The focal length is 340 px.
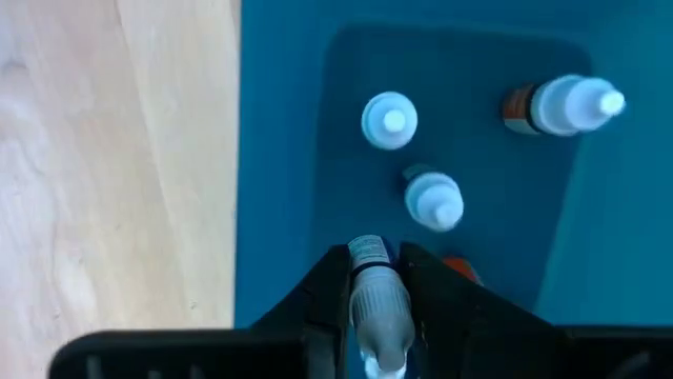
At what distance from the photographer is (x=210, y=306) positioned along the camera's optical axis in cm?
16.9

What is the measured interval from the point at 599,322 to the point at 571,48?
0.121m

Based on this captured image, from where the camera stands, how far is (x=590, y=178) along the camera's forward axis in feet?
0.458

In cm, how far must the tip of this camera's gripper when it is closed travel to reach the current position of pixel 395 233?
4.4

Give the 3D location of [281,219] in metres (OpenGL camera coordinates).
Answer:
(-0.026, -0.012, -0.154)

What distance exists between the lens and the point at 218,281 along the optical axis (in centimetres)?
16.4

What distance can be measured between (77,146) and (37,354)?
0.131m

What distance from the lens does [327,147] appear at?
0.474ft

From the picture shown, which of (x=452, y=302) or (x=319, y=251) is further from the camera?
(x=319, y=251)

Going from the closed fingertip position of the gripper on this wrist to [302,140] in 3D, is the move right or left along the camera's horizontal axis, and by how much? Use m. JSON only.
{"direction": "left", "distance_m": 0.026}

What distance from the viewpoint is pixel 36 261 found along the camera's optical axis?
0.177m

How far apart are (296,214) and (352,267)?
0.066m

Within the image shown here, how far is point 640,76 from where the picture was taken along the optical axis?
12.9 centimetres

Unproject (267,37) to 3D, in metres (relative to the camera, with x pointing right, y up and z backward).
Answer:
(-0.029, 0.062, -0.136)

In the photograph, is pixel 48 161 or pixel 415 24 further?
pixel 48 161

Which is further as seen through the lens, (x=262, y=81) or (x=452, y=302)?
(x=262, y=81)

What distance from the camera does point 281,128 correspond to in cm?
14.4

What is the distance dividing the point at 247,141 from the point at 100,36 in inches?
2.93

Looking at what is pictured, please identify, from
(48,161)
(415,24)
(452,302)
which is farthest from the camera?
(48,161)

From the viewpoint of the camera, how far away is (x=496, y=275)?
0.499 feet

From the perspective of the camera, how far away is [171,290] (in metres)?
0.170

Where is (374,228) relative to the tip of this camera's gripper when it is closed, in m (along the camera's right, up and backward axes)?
(0.006, 0.003, -0.042)

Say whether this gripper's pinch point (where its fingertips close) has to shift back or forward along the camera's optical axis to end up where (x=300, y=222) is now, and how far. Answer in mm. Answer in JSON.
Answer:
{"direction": "forward", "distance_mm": 44}

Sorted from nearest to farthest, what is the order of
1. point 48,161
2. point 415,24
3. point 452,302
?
point 452,302
point 415,24
point 48,161

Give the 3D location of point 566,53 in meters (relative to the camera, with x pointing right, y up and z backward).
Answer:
(0.087, 0.053, -0.129)

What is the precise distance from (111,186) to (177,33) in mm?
78

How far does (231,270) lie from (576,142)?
0.525ft
